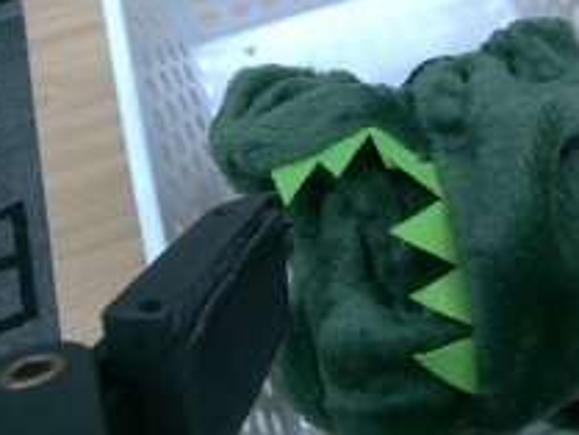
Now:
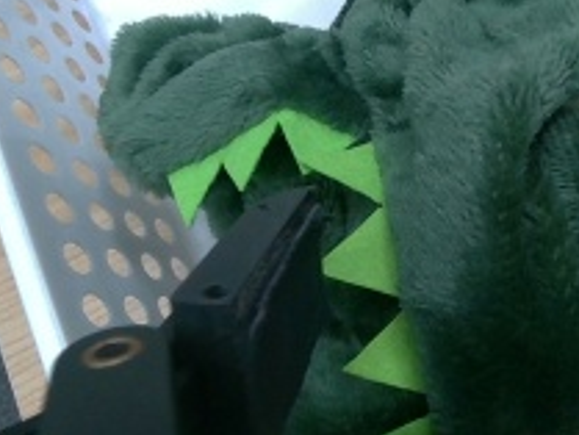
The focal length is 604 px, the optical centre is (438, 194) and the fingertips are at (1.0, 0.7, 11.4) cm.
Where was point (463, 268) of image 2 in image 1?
[511, 216]
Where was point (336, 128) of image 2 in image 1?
[408, 148]
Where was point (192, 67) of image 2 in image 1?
[301, 96]
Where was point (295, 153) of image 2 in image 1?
[382, 154]
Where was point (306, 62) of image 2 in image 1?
[389, 99]
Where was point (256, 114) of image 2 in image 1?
[351, 129]
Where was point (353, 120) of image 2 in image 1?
[420, 144]
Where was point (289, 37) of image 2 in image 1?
[372, 86]
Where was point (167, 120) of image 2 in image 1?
[278, 129]
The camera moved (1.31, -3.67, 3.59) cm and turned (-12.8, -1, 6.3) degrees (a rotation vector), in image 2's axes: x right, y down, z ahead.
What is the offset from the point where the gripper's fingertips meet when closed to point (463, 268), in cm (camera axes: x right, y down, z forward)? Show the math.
Same point in image 1: (511, 216)
Lens distortion: small
Without the rotation = (511, 216) rotated by (12.8, 1, -6.3) degrees = (518, 71)
Shift in y = 71 - 268 = -197 px
Pixels from centre = 71 - 194 = -123 px
Depth = (focal length * move down - pixels from centre * move ahead) / shift = (604 * (-3.67) - (-123) * 3.59) / (-197) = (-2216.68 - (-441.57)) / (-197) = -1775.11 / (-197) = 9.0 cm
Right of the camera = (x - centre x) * depth / focal length = (463 - 438) * 9.0 / 604 = 0.4 cm
Down from the camera = (y - centre y) * depth / focal length = (268 - 194) * 9.0 / 604 = 1.1 cm
Offset = (right, down, depth) - fingertips = (0.4, 1.1, 9.0) - (1.0, 0.7, 11.4) = (-0.6, 0.4, -2.4) cm
Between the fingers? yes
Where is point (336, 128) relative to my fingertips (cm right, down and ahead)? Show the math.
Same point in image 1: (408, 148)
Lens distortion: small
Without the rotation = (408, 148) rotated by (12.8, 1, -6.3) degrees = (405, 11)
Shift in y = 11 - 128 = -117 px
Pixels from centre = 11 - 194 = -183 px
Depth = (focal length * move down - pixels from centre * move ahead) / shift = (604 * (-3.67) - (-183) * 3.59) / (-117) = (-2216.68 - (-656.97)) / (-117) = -1559.71 / (-117) = 13.3 cm
Right of the camera = (x - centre x) * depth / focal length = (336 - 438) * 13.3 / 604 = -2.2 cm
Down from the camera = (y - centre y) * depth / focal length = (128 - 194) * 13.3 / 604 = -1.5 cm
Offset = (right, down, depth) - fingertips = (-2.2, -1.5, 13.3) - (1.0, 0.7, 11.4) = (-3.2, -2.2, 1.9) cm
Between the fingers? no
